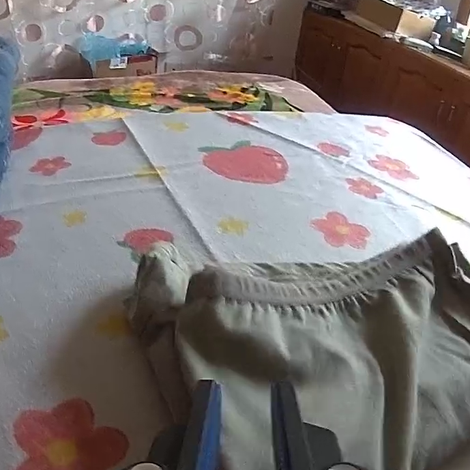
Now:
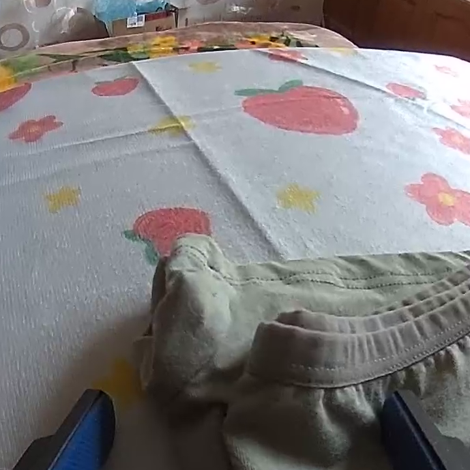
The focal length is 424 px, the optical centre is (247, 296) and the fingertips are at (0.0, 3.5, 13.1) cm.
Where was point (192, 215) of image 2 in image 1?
[161, 233]
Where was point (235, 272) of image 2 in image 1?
[186, 267]
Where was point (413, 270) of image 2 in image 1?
[303, 272]
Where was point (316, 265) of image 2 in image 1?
[238, 265]
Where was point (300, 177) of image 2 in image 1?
[236, 212]
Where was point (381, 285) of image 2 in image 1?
[279, 279]
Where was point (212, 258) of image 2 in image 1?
[173, 256]
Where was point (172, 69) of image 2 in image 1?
[151, 127]
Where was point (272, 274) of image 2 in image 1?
[209, 264]
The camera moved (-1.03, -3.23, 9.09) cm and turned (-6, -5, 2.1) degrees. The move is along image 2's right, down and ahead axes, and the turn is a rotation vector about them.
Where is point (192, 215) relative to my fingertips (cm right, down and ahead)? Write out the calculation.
In image 1: (161, 233)
Lens distortion: small
Without the rotation = (161, 233) rotated by (6, 5, -2.1) degrees = (195, 191)
Parallax in y = 191 - 215 = -24 px
Pixels from centre = 191 - 296 = -105 px
Depth = (focal length * move down - pixels from centre * move ahead) / parallax = (424 * (-3.23) - (-105) * 9.09) / (-24) = (-1369.52 - (-954.45)) / (-24) = -415.07 / (-24) = 17.3 cm
Right of the camera = (x - centre x) * depth / focal length = (192 - 247) * 17.3 / 424 = -2.2 cm
Down from the camera = (y - centre y) * depth / focal length = (215 - 296) * 17.3 / 424 = -3.3 cm
From the fingertips = (right, down, depth) - fingertips = (-2.2, -3.3, 17.3) - (0.0, 3.5, 13.1) = (-2.2, -6.8, 4.2) cm
Between the fingers? no
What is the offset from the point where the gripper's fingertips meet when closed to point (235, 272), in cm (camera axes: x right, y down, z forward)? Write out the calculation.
In image 1: (186, 267)
Lens distortion: small
Without the rotation = (186, 267) rotated by (6, 5, -2.1) degrees = (221, 224)
Parallax in y = 224 - 272 = -48 px
Pixels from centre = 224 - 296 = -72 px
Depth = (focal length * move down - pixels from centre * move ahead) / parallax = (424 * (-3.23) - (-72) * 9.09) / (-48) = (-1369.52 - (-654.48)) / (-48) = -715.04 / (-48) = 14.9 cm
Right of the camera = (x - centre x) * depth / focal length = (235 - 247) * 14.9 / 424 = -0.4 cm
Down from the camera = (y - centre y) * depth / focal length = (272 - 296) * 14.9 / 424 = -0.8 cm
From the fingertips = (right, down, depth) - fingertips = (-0.4, -0.8, 14.9) - (0.0, 3.5, 13.1) = (-0.4, -4.3, 1.8) cm
Between the fingers? no
